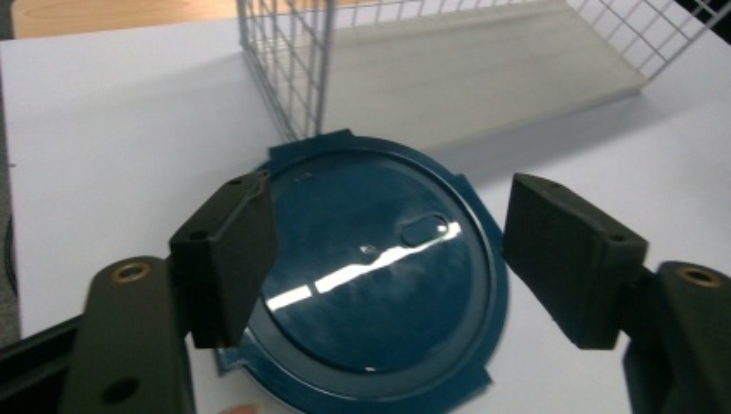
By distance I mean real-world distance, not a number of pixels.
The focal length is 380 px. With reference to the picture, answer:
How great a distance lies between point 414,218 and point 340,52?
0.21 m

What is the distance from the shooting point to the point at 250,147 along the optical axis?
11.11 inches

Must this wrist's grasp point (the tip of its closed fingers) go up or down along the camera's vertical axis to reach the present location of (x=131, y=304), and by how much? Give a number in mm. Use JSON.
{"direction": "down", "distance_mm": 21}

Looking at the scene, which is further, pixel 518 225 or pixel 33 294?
pixel 33 294

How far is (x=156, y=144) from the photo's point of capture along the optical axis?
270mm

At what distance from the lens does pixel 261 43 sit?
32.6cm

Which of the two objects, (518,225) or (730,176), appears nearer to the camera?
(518,225)

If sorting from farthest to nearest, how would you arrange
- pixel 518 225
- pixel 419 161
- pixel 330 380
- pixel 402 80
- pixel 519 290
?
pixel 402 80, pixel 519 290, pixel 419 161, pixel 330 380, pixel 518 225

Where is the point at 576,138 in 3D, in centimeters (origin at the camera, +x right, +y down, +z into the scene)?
(20.2, -6.6, 35.7)

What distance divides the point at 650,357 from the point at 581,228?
27 millimetres

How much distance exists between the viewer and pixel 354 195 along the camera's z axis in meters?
0.20

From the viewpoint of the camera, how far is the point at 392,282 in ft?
0.59

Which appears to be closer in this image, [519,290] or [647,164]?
[519,290]

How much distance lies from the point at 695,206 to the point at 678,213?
0.082 ft

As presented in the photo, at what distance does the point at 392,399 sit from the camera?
6.13 inches

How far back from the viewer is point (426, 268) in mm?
185

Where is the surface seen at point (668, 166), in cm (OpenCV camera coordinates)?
(29.6, -4.0, 36.3)

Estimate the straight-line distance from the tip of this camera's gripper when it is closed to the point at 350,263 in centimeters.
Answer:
8.0

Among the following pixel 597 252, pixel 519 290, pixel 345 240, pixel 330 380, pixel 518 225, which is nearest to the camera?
pixel 597 252

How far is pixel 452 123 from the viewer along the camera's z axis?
0.32 m

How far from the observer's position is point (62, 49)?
0.971 feet

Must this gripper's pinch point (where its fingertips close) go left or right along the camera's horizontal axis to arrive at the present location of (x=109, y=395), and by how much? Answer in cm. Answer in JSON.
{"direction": "left", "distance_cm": 3.8}

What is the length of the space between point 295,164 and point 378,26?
0.23 metres

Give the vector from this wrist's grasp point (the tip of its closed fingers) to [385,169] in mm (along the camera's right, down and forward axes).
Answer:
(6, -16, 102)

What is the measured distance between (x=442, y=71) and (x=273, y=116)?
0.16m

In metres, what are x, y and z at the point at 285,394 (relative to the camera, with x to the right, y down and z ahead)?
(-0.033, 0.076, 0.151)

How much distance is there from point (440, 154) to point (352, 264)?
0.17m
